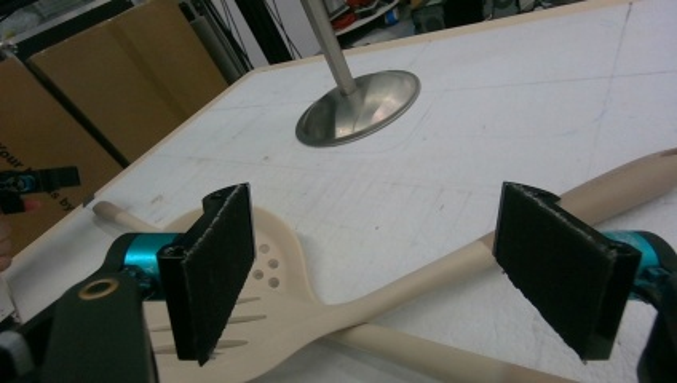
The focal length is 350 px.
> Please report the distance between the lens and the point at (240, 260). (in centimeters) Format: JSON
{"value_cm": 9.1}
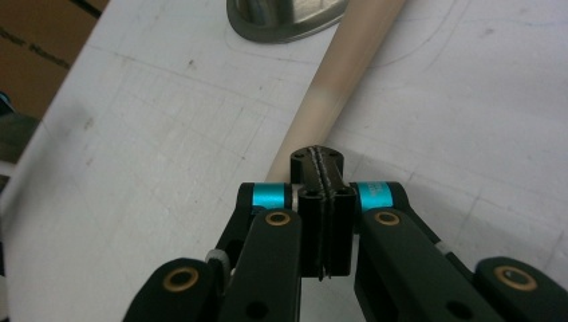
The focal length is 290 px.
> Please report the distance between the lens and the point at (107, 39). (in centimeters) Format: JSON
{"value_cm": 35.5}
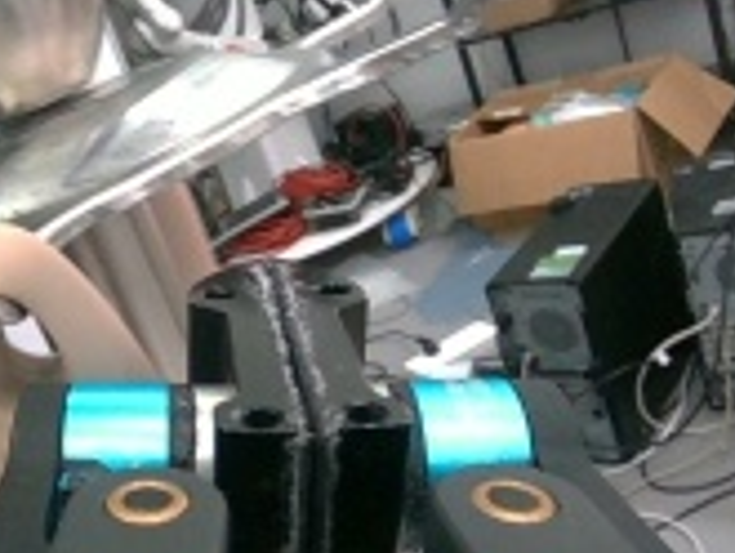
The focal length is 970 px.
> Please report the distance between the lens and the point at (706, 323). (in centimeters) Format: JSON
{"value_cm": 171.9}
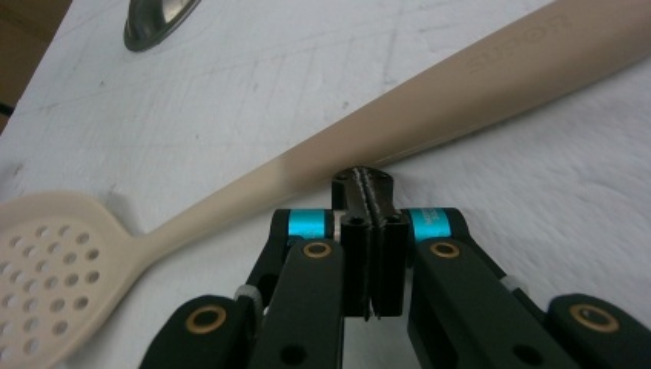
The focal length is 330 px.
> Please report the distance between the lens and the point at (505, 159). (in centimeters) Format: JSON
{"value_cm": 9.2}
